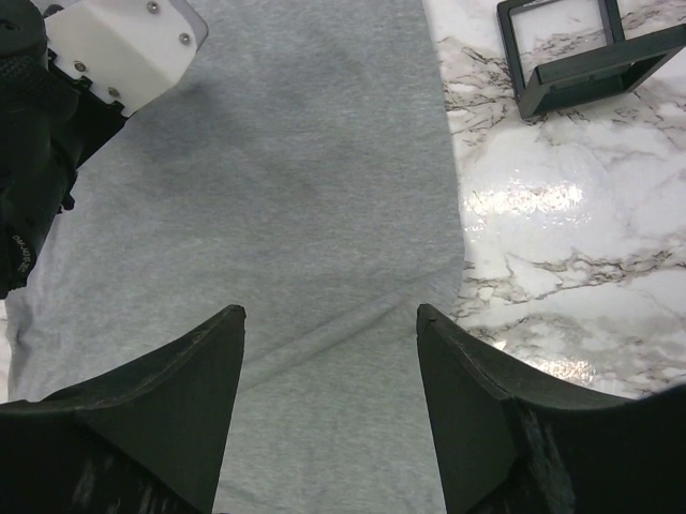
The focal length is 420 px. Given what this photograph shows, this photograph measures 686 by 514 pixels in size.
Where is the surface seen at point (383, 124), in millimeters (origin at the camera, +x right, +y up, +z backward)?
(28, 100, -312)

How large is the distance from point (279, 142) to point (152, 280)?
163 mm

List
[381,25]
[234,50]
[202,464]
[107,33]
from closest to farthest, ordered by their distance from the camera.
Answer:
[202,464] → [107,33] → [381,25] → [234,50]

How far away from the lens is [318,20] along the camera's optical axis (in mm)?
316

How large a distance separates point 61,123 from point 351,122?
184mm

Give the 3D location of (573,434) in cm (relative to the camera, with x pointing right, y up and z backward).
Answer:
(2.6, -2.0, -4.8)

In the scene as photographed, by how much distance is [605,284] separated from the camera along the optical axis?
28.0 cm

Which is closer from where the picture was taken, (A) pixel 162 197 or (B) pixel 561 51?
(B) pixel 561 51

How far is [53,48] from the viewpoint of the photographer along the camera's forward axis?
21.8 centimetres

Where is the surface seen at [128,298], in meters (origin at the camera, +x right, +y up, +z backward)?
(-0.193, -0.035, -0.370)

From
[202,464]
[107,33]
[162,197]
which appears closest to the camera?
[202,464]

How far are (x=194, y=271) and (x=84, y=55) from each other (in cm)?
17.8

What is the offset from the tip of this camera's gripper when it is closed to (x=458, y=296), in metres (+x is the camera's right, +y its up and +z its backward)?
(0.087, -0.007, -0.155)

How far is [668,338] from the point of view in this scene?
27.2 centimetres

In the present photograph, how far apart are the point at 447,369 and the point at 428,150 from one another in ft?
0.756

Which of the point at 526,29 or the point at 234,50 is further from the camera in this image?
the point at 234,50

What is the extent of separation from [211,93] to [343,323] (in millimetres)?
214

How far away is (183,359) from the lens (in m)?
0.096

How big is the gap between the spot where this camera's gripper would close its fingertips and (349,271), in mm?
170

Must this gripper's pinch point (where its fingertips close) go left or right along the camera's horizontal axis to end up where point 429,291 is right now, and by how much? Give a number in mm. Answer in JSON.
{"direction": "right", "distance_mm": 66}

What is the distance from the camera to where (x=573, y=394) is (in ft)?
0.231

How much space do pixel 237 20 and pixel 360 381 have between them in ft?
0.981

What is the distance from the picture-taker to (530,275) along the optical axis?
0.292 metres

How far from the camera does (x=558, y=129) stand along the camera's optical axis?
28.4cm

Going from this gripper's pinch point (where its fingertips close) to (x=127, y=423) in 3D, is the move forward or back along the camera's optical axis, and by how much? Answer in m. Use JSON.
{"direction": "back", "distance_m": 0.079}

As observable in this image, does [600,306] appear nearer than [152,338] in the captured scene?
Yes

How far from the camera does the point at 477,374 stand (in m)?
0.085
